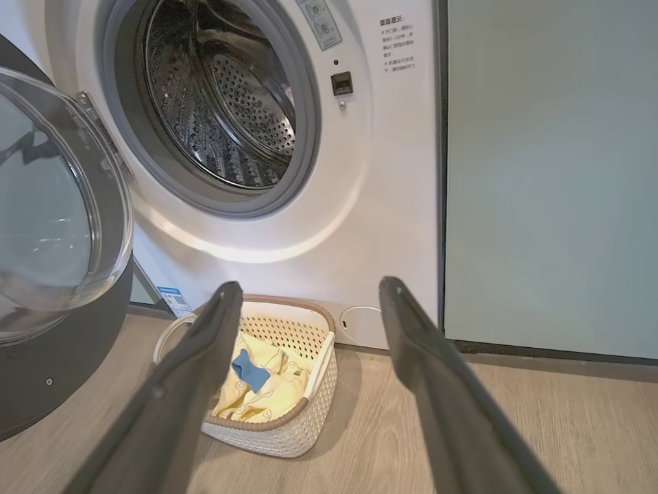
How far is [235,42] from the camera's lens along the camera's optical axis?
670mm

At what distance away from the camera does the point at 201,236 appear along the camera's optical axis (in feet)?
1.930

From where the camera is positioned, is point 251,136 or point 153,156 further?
point 251,136

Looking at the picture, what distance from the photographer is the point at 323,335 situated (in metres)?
0.570

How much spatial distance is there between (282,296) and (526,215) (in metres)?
0.400

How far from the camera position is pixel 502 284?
0.453 meters

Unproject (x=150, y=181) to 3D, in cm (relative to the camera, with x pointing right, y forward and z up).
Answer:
(-29.9, 54.6, 10.9)

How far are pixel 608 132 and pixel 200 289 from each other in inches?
26.31

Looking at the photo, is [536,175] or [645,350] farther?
[645,350]

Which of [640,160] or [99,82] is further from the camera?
[99,82]

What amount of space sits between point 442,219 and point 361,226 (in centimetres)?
10.3

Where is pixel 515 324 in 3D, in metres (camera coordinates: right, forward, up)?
(0.267, 0.491, -0.111)

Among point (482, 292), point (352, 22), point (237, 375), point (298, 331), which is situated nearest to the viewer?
point (352, 22)

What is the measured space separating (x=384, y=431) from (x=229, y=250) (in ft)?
1.277

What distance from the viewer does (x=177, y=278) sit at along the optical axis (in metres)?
0.679

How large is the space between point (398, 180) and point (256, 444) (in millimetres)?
404

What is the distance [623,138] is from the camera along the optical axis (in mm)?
313

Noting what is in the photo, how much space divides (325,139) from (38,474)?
800 mm

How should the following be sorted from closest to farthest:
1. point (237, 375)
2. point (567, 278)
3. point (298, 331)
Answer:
point (567, 278) < point (237, 375) < point (298, 331)

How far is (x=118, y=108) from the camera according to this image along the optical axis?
18.21 inches

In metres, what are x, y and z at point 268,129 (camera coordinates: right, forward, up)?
(-0.132, 0.725, 0.255)

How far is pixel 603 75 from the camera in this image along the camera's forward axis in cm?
28.8

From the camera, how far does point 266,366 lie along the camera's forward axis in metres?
0.565
